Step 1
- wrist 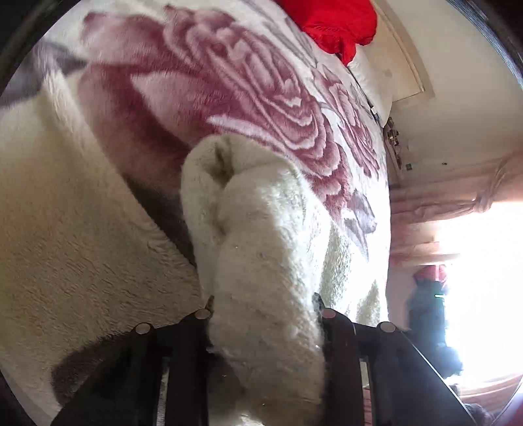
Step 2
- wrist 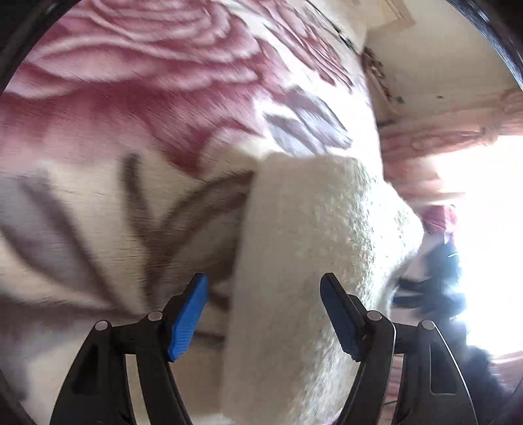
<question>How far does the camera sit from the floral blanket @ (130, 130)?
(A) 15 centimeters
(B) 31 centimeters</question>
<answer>A</answer>
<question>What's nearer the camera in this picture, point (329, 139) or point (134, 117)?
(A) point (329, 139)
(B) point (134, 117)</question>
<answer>B</answer>
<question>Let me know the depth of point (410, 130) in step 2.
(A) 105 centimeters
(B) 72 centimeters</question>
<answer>A</answer>
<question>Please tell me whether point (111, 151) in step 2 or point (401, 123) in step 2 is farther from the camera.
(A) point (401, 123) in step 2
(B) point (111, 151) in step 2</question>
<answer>A</answer>
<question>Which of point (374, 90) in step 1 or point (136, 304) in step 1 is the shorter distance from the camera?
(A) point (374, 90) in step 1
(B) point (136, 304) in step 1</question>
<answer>B</answer>
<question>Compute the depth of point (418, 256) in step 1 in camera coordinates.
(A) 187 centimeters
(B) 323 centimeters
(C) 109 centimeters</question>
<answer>C</answer>
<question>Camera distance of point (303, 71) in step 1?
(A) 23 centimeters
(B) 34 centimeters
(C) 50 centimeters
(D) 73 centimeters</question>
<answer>B</answer>
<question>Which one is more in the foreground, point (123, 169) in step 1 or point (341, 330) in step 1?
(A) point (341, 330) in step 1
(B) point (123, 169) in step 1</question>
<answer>A</answer>
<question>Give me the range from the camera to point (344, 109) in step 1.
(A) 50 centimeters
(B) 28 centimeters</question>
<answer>A</answer>
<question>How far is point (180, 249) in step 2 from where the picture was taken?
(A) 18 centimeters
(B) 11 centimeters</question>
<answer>A</answer>
